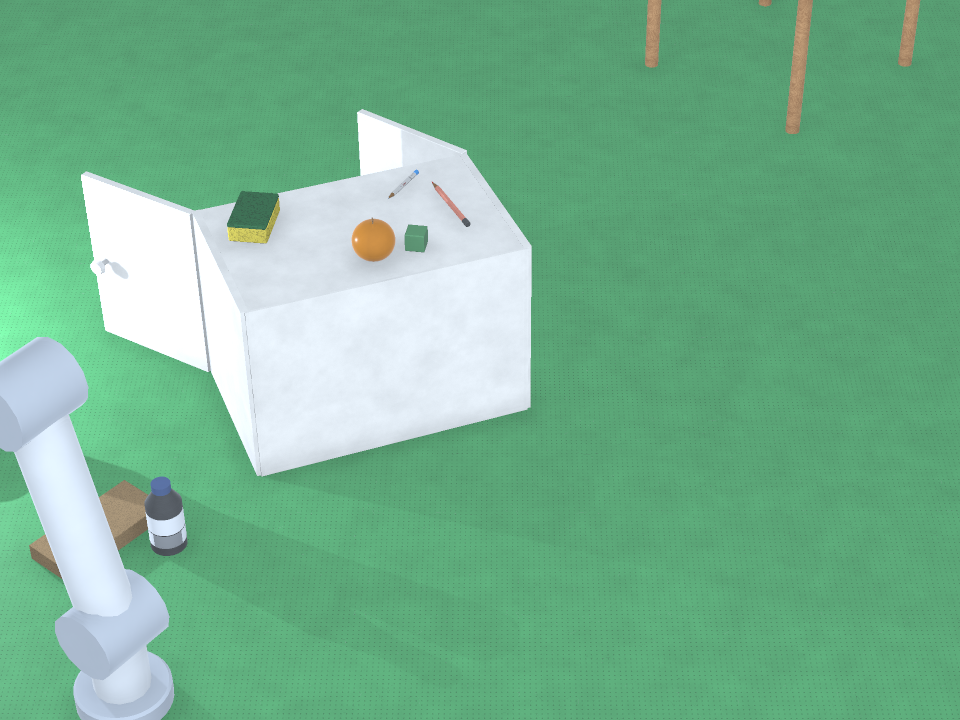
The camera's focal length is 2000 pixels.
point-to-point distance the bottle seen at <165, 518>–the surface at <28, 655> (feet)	1
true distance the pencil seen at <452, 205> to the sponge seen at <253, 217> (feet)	1
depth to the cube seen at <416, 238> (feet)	10
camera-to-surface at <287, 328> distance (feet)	10
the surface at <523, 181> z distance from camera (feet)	13
